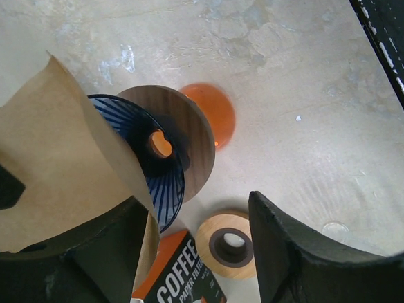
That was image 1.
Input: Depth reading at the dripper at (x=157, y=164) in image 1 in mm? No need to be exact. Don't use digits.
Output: Two hundred thirty-two millimetres.
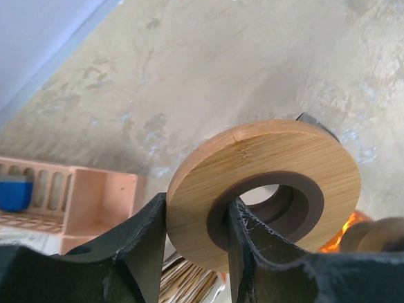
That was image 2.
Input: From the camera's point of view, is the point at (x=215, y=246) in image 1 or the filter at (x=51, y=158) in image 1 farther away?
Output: The point at (x=215, y=246) in image 1.
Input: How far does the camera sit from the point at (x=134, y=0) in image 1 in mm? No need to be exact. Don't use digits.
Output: Three hundred twenty-eight millimetres.
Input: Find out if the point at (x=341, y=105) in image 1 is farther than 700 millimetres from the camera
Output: No.
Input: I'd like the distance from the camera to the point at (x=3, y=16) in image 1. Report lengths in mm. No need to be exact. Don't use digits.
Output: Three hundred ninety-one millimetres.
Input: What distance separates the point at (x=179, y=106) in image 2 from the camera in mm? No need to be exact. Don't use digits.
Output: Four hundred twenty millimetres.
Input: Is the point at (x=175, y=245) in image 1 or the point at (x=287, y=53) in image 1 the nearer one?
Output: The point at (x=287, y=53) in image 1.
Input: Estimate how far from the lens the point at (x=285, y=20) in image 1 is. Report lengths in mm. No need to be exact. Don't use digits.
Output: Two hundred eighty-five millimetres.
